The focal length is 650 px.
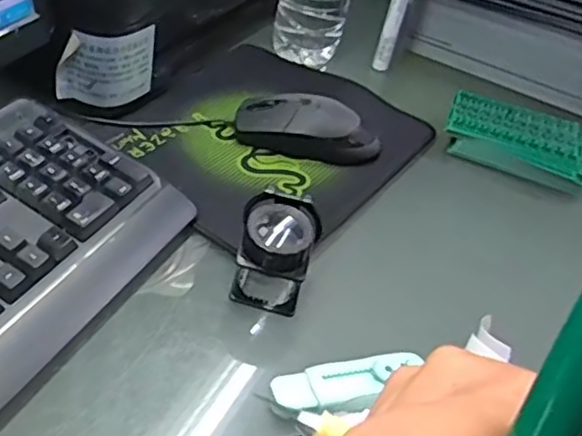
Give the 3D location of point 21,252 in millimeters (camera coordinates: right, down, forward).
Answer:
(-151, 20, 349)

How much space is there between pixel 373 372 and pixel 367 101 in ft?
1.024

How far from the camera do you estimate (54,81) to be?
1.601 ft

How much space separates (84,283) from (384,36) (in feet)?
1.314

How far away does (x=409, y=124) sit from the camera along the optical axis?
593 mm

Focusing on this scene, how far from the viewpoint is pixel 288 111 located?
0.514 metres

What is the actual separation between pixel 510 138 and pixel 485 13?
146 mm

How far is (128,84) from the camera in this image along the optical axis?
1.646 feet

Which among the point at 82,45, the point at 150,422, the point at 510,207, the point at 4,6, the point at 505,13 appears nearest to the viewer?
the point at 150,422

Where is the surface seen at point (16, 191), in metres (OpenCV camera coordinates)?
(-0.169, -0.016, 0.381)

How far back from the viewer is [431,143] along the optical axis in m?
0.574

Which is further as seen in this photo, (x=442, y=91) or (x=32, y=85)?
(x=442, y=91)

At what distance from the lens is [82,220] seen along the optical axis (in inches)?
14.96

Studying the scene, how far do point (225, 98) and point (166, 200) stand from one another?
0.161 m

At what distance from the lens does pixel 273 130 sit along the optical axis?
507 millimetres

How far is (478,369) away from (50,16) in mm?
400

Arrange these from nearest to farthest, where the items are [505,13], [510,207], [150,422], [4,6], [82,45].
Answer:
[150,422]
[4,6]
[82,45]
[510,207]
[505,13]

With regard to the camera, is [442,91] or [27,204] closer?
[27,204]

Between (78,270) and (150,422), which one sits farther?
(78,270)

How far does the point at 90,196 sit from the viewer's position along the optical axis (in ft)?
1.296

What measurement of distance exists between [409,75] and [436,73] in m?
0.029

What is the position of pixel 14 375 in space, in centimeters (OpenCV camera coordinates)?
(-14.1, 8.1, 31.9)

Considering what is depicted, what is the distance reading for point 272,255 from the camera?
367 mm
